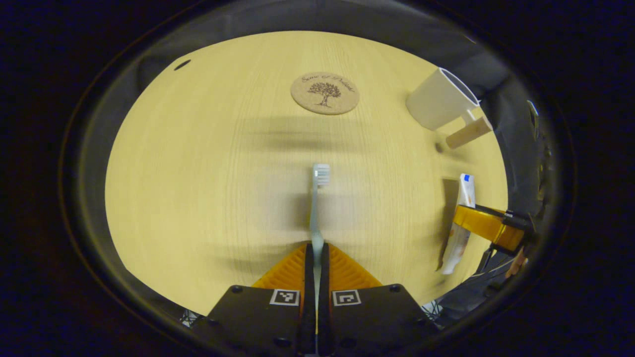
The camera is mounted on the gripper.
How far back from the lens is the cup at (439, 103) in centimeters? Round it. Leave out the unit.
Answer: 14
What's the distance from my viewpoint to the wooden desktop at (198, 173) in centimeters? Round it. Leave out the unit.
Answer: 14
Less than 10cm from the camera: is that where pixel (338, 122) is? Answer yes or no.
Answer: no
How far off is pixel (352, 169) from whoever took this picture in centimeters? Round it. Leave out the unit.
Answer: 16
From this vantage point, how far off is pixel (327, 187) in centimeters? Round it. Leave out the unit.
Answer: 16
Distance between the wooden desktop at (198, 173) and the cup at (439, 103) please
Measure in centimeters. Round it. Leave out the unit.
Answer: 31
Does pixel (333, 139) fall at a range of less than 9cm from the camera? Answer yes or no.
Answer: no
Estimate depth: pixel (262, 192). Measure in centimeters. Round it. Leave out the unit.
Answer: 15
